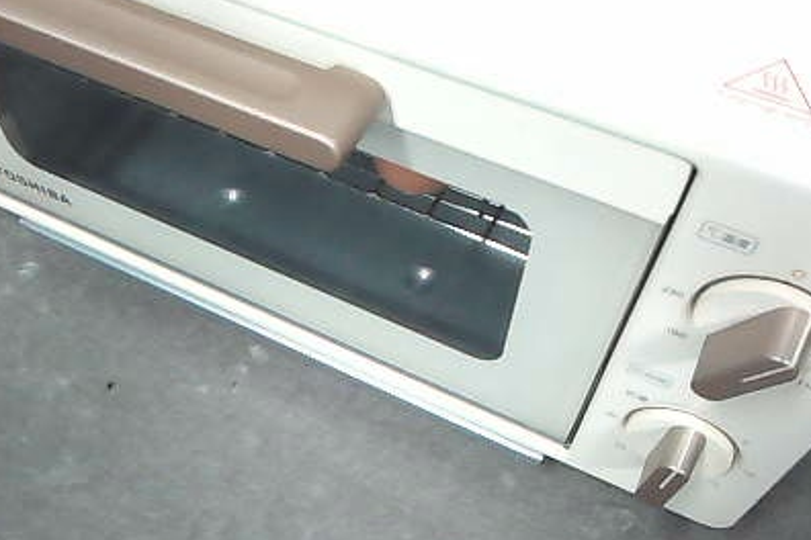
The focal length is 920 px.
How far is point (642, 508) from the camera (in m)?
0.381
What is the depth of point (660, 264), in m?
0.246
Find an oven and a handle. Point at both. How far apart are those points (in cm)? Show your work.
Oven: pixel (508, 33), depth ~ 23.0 cm
Handle: pixel (158, 58), depth ~ 25.3 cm
Offset across the image ~ 9.1 cm
Depth offset = 25.3 - 23.0 = 2.3 cm
Total distance = sqrt(offset across the image**2 + depth offset**2) = sqrt(9.1**2 + 2.3**2) = 9.4 cm
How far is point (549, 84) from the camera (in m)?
0.221
